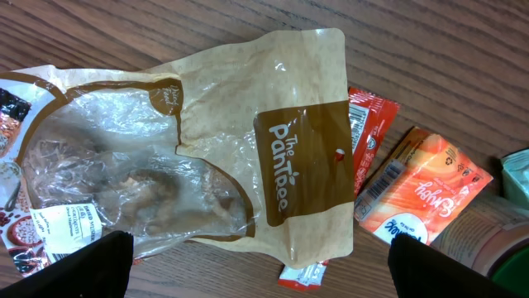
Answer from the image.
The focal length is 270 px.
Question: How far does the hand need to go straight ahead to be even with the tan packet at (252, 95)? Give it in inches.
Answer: 3.0 in

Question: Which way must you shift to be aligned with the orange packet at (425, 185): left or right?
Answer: right

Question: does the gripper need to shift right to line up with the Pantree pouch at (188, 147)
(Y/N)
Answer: N

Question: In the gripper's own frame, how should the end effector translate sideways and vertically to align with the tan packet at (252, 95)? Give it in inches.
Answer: 0.2 in left, then 1.4 in up

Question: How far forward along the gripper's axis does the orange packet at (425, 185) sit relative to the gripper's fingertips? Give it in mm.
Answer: 71 mm

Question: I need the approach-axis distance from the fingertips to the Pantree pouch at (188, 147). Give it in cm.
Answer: 7.4 cm

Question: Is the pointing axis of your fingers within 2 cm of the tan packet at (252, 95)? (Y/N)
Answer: N

